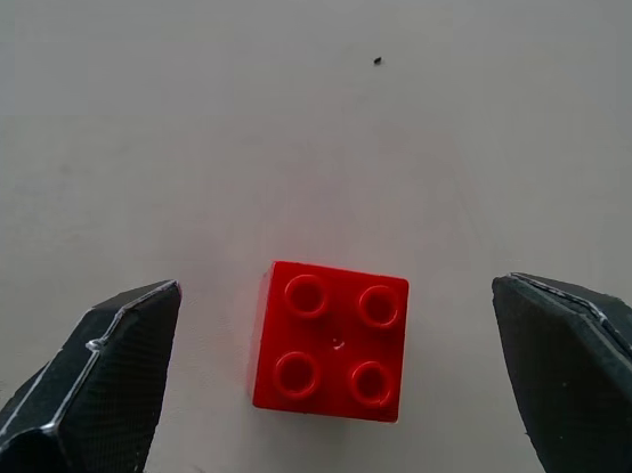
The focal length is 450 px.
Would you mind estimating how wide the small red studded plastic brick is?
34 millimeters wide.

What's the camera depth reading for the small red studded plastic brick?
It's about 104 millimeters away.

